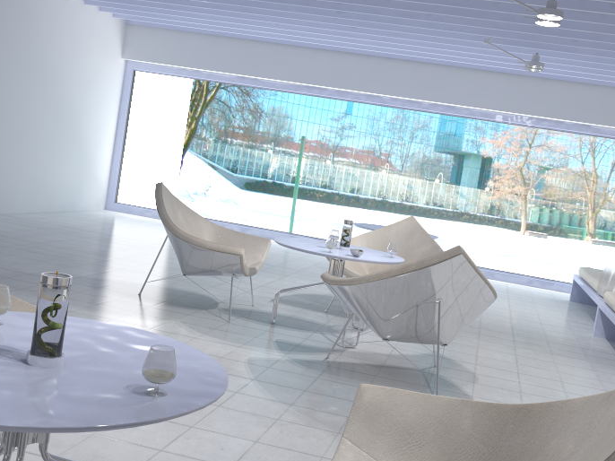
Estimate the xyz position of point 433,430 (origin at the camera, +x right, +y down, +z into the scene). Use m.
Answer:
(0.32, 0.51, 2.03)

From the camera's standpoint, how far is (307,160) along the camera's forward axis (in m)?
11.7

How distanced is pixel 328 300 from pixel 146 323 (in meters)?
2.00

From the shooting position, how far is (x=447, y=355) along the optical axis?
192 inches

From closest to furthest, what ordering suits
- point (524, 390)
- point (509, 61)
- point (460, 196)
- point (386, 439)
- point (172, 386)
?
1. point (172, 386)
2. point (386, 439)
3. point (524, 390)
4. point (509, 61)
5. point (460, 196)

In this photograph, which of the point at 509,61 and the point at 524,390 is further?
the point at 509,61

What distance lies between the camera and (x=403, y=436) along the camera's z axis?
202cm

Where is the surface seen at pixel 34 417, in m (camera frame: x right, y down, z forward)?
(-0.46, 0.31, 1.35)

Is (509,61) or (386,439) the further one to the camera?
(509,61)

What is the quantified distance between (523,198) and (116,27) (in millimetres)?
5915

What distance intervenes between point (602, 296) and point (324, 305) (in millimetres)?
2441

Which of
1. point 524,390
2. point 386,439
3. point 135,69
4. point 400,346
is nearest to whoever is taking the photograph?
point 386,439

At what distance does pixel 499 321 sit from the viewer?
650 centimetres

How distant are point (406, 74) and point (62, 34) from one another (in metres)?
4.01

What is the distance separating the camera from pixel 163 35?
33.6ft

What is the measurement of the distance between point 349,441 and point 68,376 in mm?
745

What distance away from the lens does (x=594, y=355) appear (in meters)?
5.64

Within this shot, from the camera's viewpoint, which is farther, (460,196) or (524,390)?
(460,196)

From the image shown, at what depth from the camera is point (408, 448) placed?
1.99 m

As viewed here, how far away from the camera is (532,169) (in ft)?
36.0

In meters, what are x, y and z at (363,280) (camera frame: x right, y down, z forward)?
(0.27, 0.24, 3.86)

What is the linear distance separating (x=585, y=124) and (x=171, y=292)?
5843 millimetres

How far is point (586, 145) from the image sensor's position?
10795 mm
